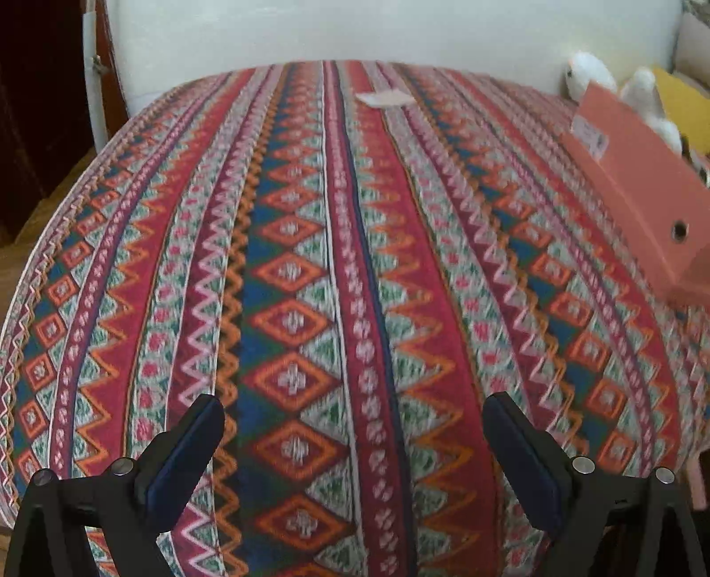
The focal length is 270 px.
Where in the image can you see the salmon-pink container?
(639, 195)

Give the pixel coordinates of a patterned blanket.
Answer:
(311, 266)

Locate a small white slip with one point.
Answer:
(385, 99)

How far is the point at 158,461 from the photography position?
5.6 centimetres

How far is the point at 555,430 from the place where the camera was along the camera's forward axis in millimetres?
114

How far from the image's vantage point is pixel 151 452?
0.059 meters
